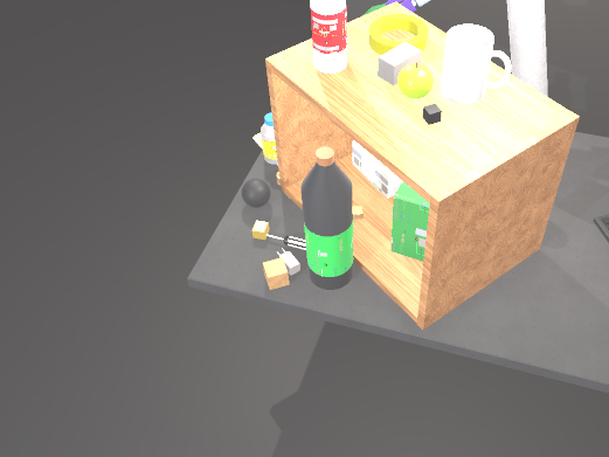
Prompt: Give an estimate of the distance between the block at (396, 61) and the ball at (256, 193). (Unit: feet) Just the number.
Response: 1.4

Prompt: Tell me how far it is between point (537, 244) and point (519, 111). (Unit: feet) Just the number.
Response: 1.1

Prompt: Work out how far point (205, 373) is from the camera's viewpoint. (Unit: feet) Just the number.
Response: 6.3

